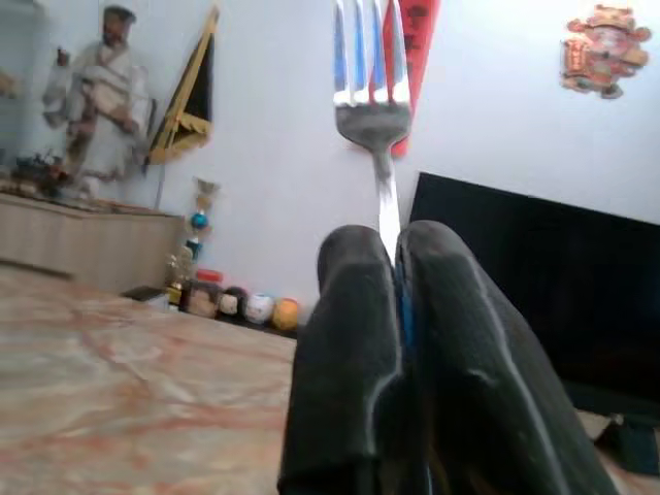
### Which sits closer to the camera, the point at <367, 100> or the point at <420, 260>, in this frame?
the point at <420, 260>

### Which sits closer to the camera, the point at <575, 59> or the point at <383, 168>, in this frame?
the point at <383, 168>

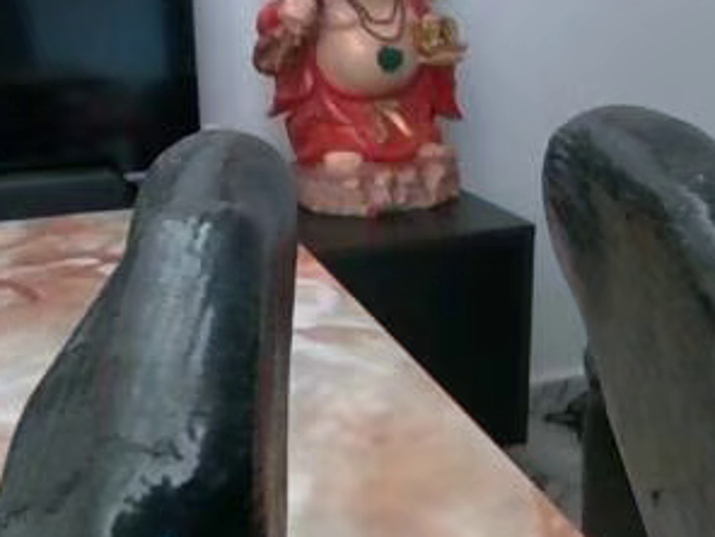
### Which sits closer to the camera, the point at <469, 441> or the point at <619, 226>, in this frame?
the point at <619, 226>

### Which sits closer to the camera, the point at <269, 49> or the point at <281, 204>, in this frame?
the point at <281, 204>

